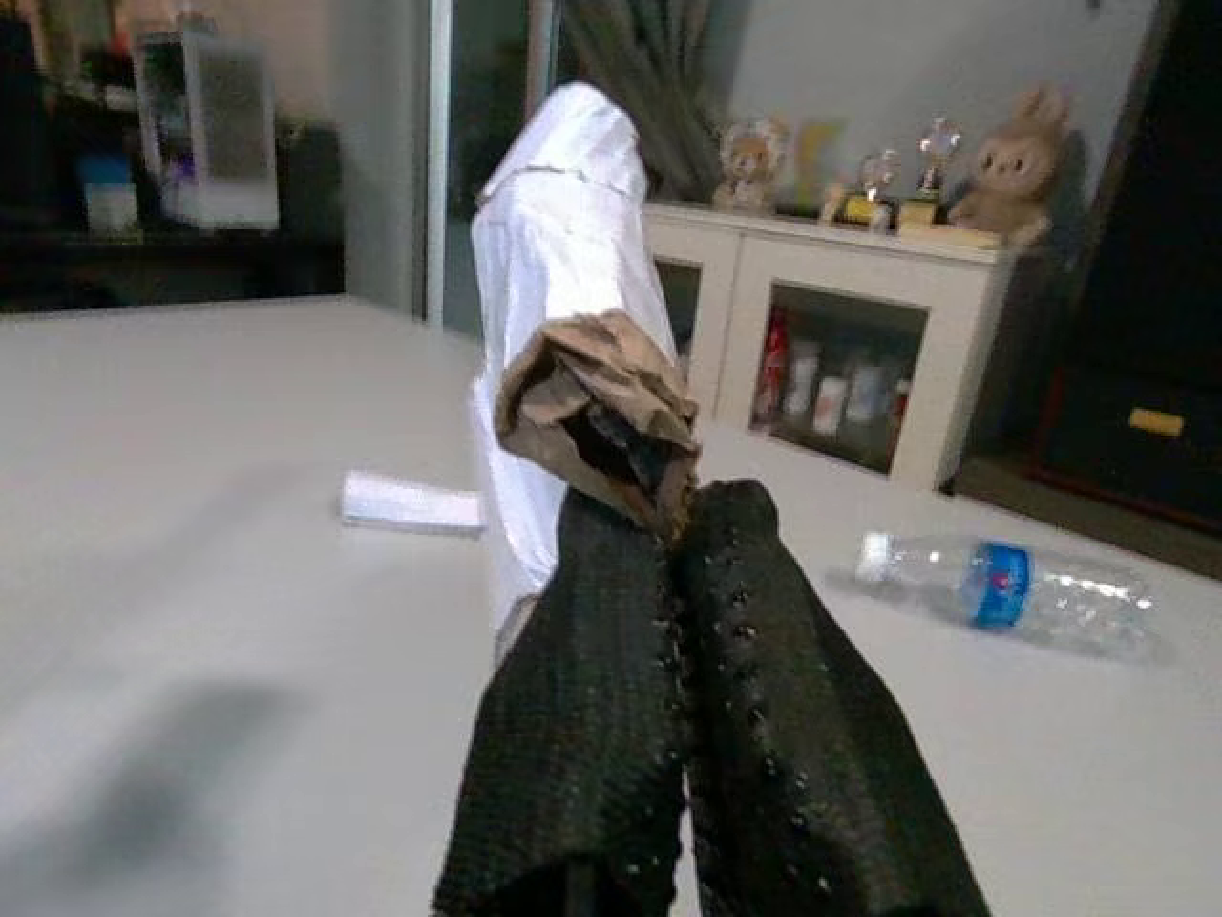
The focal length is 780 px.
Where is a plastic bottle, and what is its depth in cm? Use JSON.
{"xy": [1058, 600], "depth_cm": 42.0}
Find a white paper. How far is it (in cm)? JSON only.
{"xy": [558, 234], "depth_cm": 11.7}
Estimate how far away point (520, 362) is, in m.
0.087
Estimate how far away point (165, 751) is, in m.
0.278
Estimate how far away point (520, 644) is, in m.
0.068
